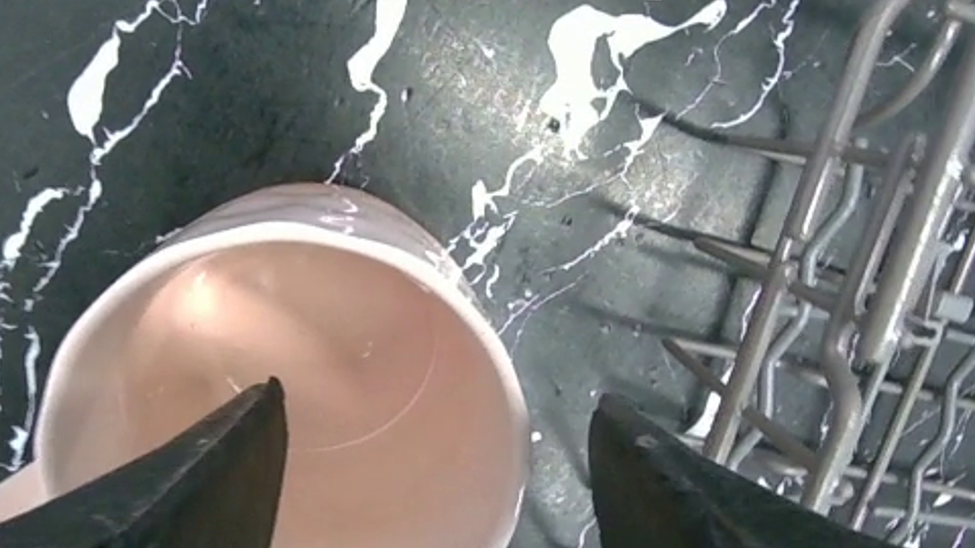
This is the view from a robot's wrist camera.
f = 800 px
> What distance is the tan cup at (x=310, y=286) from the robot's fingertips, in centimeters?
8.1
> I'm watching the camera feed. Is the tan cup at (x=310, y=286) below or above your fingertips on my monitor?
above
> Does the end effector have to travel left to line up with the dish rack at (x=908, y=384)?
no
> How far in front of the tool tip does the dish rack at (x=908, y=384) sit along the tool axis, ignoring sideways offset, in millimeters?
57
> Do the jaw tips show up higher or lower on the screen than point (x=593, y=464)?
higher
